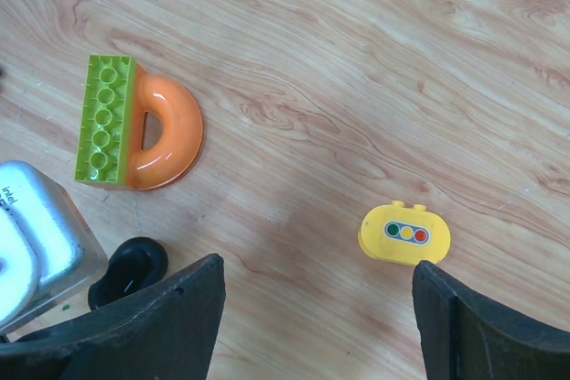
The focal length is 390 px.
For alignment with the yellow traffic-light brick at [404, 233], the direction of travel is right.
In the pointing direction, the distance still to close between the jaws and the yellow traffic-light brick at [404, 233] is 3.4 in.
